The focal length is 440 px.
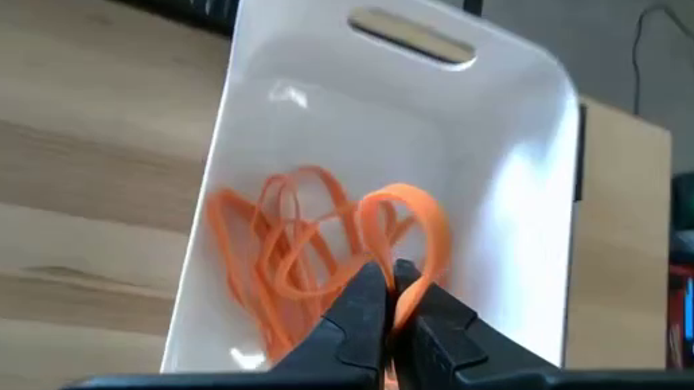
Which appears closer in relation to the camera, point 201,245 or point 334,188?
point 201,245

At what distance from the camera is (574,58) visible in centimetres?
156.2

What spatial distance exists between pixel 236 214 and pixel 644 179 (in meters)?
0.29

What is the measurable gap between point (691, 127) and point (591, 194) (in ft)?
6.39

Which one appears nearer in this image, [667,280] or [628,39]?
[667,280]

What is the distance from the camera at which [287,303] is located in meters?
0.20

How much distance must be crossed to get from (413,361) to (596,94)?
5.871 feet

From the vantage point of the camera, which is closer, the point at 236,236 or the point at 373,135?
the point at 236,236

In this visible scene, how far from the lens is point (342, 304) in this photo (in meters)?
0.08

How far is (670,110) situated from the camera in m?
1.72

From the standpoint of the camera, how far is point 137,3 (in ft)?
0.65

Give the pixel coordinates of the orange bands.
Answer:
(281, 254)

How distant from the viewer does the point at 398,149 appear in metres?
0.23

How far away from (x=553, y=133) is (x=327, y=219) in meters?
0.11

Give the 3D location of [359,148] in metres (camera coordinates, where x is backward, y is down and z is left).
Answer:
(-0.225, -0.024, -0.007)

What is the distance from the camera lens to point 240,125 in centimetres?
20.6

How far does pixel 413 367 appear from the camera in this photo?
0.254ft

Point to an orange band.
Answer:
[408, 230]

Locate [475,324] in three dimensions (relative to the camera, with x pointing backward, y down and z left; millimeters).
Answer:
(-71, 21, -21)
